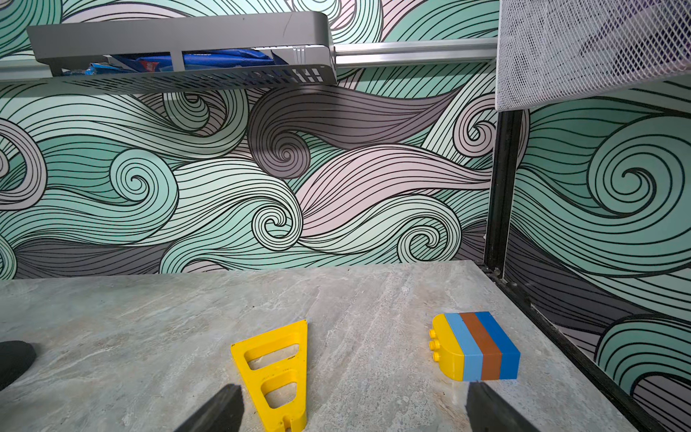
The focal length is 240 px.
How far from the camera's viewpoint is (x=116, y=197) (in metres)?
0.526

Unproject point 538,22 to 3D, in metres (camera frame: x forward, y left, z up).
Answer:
(0.268, -0.207, 0.197)

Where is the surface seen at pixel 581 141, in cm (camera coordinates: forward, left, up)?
(31.5, -29.8, 8.7)

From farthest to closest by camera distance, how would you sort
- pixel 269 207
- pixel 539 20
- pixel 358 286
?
pixel 269 207 > pixel 358 286 > pixel 539 20

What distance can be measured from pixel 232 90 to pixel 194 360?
1.405ft

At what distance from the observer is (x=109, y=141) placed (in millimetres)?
493

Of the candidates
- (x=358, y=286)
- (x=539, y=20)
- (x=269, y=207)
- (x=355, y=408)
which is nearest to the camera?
(x=355, y=408)

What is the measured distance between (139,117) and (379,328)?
58.2cm

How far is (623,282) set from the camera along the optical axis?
0.921 ft

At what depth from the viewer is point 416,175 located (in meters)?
0.520

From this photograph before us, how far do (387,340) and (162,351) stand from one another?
0.265 metres

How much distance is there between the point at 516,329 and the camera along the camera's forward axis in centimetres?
28.4

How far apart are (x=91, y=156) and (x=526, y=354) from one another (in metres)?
0.805

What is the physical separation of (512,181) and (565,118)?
0.448 feet

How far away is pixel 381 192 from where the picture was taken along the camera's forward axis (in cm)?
52.7

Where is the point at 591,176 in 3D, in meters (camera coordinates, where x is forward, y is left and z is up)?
(0.304, -0.302, 0.043)

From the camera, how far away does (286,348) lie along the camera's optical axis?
280mm

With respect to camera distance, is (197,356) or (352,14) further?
(352,14)

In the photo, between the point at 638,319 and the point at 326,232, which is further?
the point at 326,232

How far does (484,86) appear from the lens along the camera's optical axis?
0.467 meters

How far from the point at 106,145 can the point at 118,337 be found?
393 mm

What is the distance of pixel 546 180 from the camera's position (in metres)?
0.375

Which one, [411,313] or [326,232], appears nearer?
[411,313]
